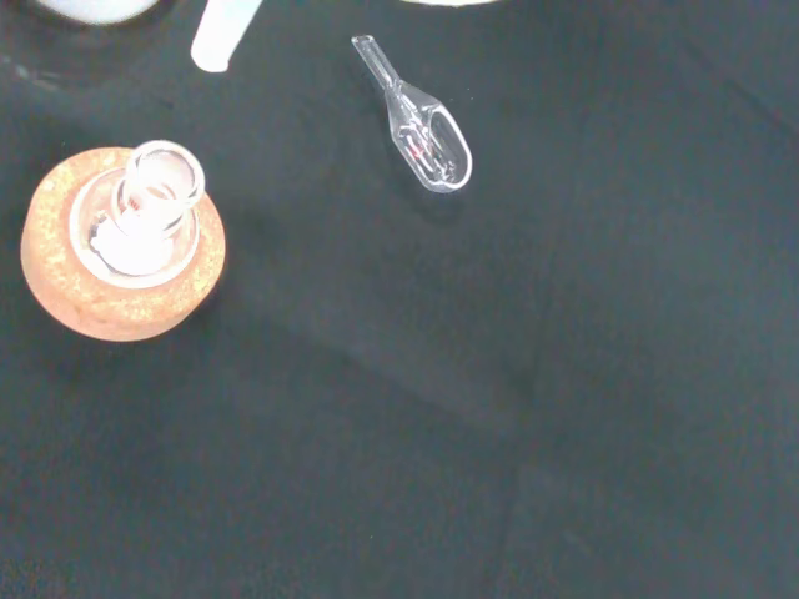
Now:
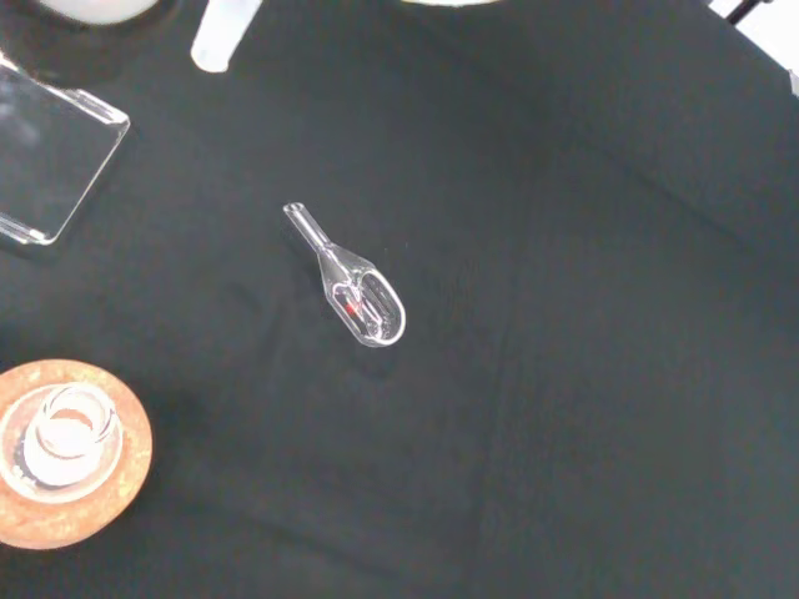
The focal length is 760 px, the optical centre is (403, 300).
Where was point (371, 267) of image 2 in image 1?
[440, 105]
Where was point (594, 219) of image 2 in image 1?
[660, 97]
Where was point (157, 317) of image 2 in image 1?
[225, 133]
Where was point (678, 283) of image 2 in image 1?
[739, 173]
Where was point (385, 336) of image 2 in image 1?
[450, 181]
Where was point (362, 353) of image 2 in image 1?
[425, 198]
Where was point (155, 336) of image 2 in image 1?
[223, 151]
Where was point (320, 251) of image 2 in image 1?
[387, 89]
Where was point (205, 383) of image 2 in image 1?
[271, 205]
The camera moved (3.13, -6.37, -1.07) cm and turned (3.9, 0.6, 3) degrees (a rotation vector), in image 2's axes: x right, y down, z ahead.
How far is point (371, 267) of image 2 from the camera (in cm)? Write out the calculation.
In image 1: (440, 105)
Lens distortion: small
Without the rotation = (440, 105) rotated by (-3.9, -0.6, -3) degrees = (423, 158)
Parallax in y = 158 - 267 = -109 px
Pixels from centre = 158 - 300 = -142 px
Depth = (focal length × move down - pixels from centre × move ahead) / parallax = (760 × (-6.37) - (-142) × (-1.07)) / (-109) = (-4841.2 - 151.94) / (-109) = -4993.14 / (-109) = 45.8 cm
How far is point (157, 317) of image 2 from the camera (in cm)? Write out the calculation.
In image 1: (225, 133)
Lens distortion: small
Without the rotation = (225, 133) rotated by (-3.9, -0.6, -3) degrees = (212, 196)
Parallax in y = 196 - 317 = -121 px
Pixels from centre = 196 - 300 = -104 px
Depth = (focal length × move down - pixels from centre × move ahead) / parallax = (760 × (-6.37) - (-104) × (-1.07)) / (-121) = (-4841.2 - 111.28) / (-121) = -4952.48 / (-121) = 40.9 cm
